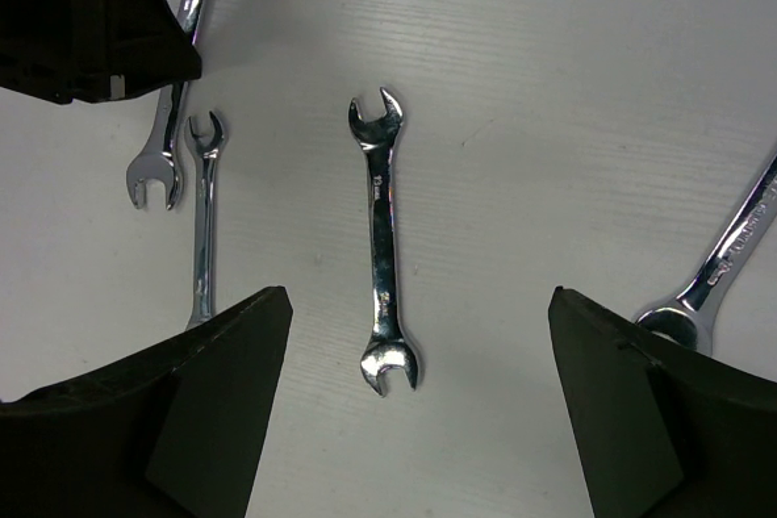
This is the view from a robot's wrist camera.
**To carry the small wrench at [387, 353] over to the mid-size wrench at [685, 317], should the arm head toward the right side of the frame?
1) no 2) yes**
2

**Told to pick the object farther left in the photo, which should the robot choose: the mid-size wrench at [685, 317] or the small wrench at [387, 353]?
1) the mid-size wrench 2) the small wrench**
2

